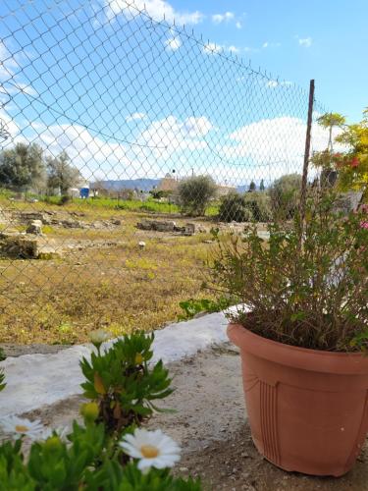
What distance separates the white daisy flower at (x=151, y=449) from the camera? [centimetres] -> ~67.4 centimetres
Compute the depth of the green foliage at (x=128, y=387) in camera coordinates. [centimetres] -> ~75.6 centimetres
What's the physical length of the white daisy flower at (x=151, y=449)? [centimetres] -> ~6.1 centimetres
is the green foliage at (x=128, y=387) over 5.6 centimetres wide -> Yes
